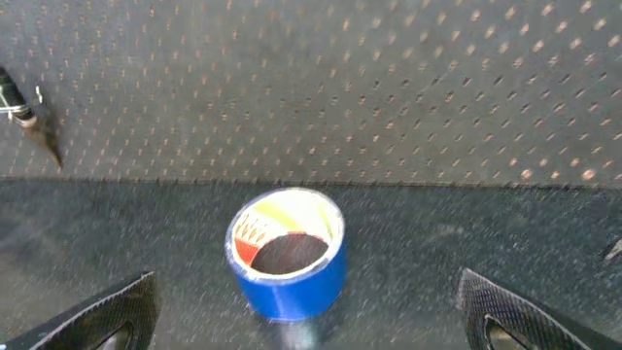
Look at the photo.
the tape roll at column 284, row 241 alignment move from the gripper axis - left 25 millimetres, down 109 millimetres
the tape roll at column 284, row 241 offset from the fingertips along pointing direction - 148 millimetres
